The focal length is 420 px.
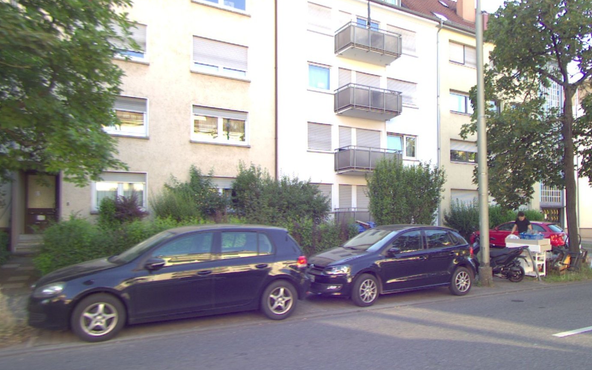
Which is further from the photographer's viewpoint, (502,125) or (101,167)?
(502,125)

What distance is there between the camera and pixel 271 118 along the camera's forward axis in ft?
62.6

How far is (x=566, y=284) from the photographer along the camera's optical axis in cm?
965

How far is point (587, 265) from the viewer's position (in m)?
11.6

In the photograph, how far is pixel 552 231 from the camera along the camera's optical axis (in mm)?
18138

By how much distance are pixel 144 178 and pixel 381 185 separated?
9.16 metres

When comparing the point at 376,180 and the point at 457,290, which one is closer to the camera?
the point at 457,290

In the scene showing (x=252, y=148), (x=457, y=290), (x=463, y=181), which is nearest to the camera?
(x=457, y=290)

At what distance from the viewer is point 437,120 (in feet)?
76.4

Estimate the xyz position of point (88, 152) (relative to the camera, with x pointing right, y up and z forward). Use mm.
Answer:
(-3969, 592, 8481)

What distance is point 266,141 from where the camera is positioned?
18.9 meters

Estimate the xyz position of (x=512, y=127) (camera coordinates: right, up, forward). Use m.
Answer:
(5.84, 1.50, 11.02)

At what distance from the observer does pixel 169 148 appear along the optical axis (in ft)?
56.0

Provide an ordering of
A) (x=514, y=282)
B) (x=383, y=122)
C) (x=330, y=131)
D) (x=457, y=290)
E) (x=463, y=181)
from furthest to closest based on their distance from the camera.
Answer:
(x=463, y=181), (x=383, y=122), (x=330, y=131), (x=514, y=282), (x=457, y=290)

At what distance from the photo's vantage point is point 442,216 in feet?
75.7

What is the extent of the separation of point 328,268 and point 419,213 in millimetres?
6693

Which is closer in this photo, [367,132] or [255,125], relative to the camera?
[255,125]

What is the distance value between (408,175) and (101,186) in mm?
11230

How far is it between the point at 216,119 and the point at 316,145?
478 centimetres

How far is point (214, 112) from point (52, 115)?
9924 mm

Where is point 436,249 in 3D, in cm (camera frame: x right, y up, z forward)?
(292, -128, 853)

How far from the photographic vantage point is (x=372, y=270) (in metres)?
7.96

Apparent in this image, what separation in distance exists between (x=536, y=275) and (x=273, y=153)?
11.6 m
